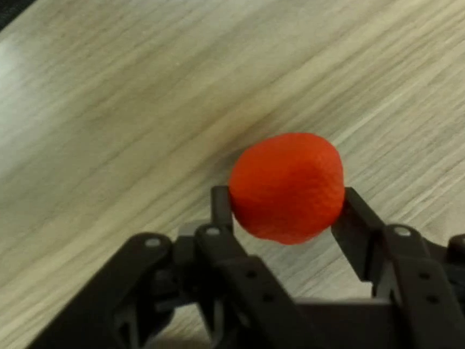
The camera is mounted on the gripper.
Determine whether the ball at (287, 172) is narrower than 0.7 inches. No.
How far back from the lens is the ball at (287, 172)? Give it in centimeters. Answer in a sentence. From the lens, the ball at (287, 172) is about 14.8 centimeters away.
